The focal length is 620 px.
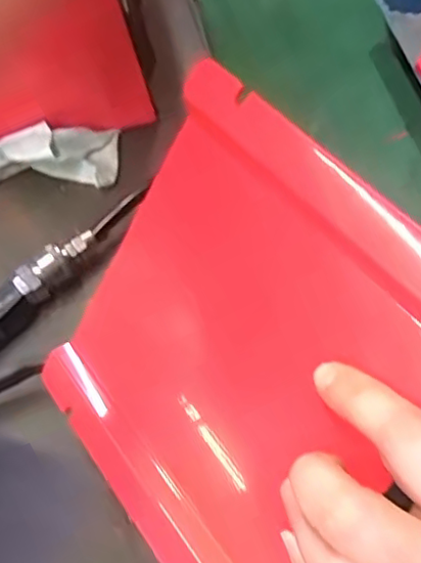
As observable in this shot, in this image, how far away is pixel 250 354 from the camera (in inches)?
10.07

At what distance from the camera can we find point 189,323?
282 mm

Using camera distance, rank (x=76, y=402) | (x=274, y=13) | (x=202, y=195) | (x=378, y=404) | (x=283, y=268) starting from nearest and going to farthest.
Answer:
(x=378, y=404)
(x=283, y=268)
(x=202, y=195)
(x=76, y=402)
(x=274, y=13)

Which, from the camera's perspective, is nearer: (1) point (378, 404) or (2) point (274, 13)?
(1) point (378, 404)

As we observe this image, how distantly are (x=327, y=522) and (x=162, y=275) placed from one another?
0.15m

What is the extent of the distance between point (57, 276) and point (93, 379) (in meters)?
0.11

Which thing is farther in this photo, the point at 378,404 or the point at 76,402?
the point at 76,402

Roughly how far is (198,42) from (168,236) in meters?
0.40

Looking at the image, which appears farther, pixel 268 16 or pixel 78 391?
pixel 268 16

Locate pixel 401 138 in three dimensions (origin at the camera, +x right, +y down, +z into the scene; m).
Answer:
(0.426, -0.310, 1.410)

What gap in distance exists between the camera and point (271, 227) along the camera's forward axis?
253 mm

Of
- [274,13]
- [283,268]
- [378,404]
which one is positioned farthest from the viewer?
[274,13]

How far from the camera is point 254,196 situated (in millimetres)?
258

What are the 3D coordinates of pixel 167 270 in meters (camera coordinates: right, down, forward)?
(-0.019, -0.003, 0.290)

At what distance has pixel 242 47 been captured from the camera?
76.99 inches

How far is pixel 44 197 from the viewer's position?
45.6 centimetres

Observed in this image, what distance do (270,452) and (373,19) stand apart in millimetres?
1572

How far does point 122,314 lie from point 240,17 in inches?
69.91

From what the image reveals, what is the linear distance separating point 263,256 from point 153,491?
114 mm

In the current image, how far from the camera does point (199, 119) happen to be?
0.27m

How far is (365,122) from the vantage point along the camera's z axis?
1.62 metres

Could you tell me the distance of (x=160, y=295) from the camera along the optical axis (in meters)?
0.29

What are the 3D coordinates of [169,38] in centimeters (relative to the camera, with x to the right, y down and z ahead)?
(-3.4, -21.6, 62.7)
